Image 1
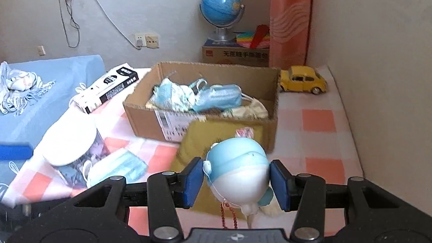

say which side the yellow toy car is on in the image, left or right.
right

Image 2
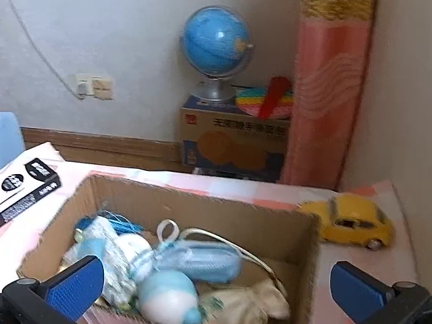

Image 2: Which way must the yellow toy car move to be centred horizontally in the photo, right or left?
left

